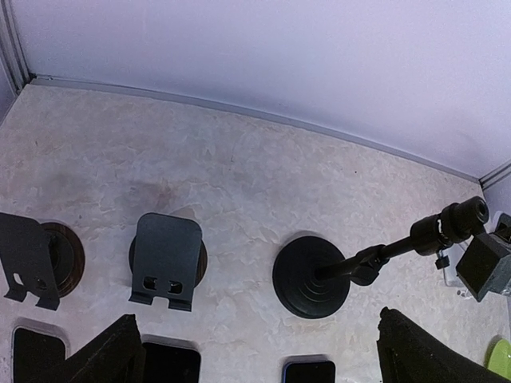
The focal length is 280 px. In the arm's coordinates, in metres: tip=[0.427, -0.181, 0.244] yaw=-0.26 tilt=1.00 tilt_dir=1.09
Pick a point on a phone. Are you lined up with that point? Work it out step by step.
Phone: pixel (318, 371)
Where the gripper would land if lowered straight down: (193, 332)
Offset right in the picture ≈ 0.151 m
Offset up in the picture ≈ -0.054 m
Picture right, in the arm's axes = (cos(yaw), sin(yaw)) = (cos(-0.26), sin(-0.26)) = (0.966, -0.257)
Picture up, in the arm's axes = (-sin(yaw), cos(yaw)) = (0.257, 0.966)
Move = offset right × picture right + offset up × picture up = 0.151 × (0.966, -0.257) + (-0.054) × (0.257, 0.966) = (0.132, -0.091) m
Goal = tip + move = (0.427, -0.181) + (0.132, -0.091) = (0.559, -0.272) m
Distance to move = √(0.132² + (-0.091)²) = 0.160 m
Lined up (within 0.02 m)? 0.160 ≥ 0.02, so no
